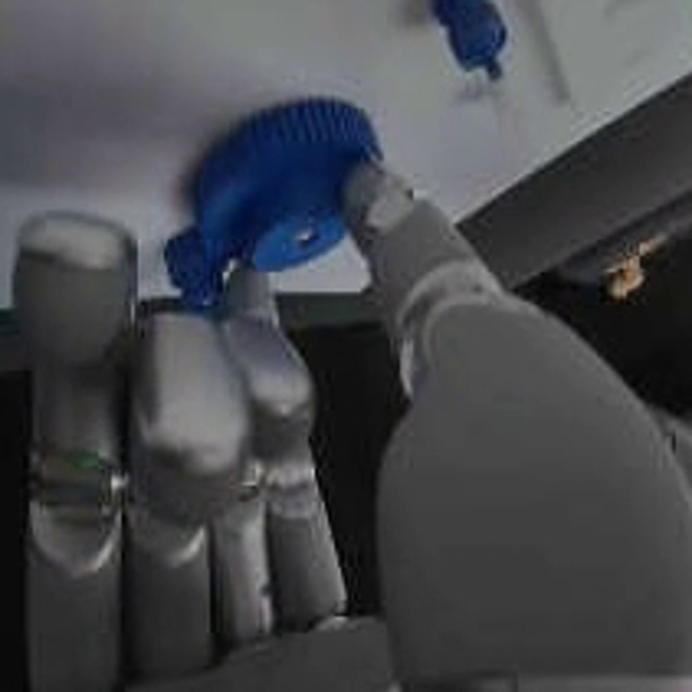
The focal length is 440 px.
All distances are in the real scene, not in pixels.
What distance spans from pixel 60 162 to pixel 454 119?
0.125 meters

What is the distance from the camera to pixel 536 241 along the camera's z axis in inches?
16.31

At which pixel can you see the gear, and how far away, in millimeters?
(267, 188), 118 millimeters

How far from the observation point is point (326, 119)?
11.1 centimetres

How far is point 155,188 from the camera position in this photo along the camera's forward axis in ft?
0.380

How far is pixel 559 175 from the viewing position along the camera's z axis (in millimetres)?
263

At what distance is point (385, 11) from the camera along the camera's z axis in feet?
0.302

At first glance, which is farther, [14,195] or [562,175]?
[562,175]

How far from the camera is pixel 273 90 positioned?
0.103 meters

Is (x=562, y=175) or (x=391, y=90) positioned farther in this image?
(x=562, y=175)

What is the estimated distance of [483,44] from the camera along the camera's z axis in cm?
8.9

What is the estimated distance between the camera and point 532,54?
4.90 inches

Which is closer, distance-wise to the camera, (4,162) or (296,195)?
(4,162)

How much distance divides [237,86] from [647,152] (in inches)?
13.02

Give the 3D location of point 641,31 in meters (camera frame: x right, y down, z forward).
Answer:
(0.100, -0.087, 0.117)

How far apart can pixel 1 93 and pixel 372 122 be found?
10.2 centimetres

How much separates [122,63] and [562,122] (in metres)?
0.180

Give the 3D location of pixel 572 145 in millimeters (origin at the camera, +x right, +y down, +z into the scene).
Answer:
(119, -86, 208)
